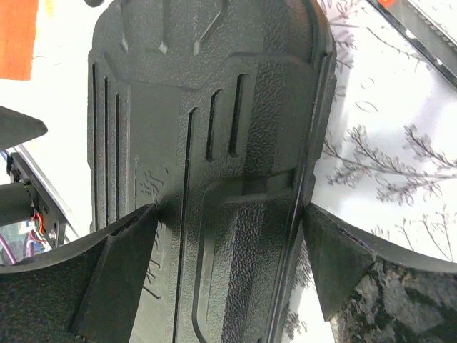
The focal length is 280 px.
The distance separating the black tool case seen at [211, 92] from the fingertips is 6.4 cm.
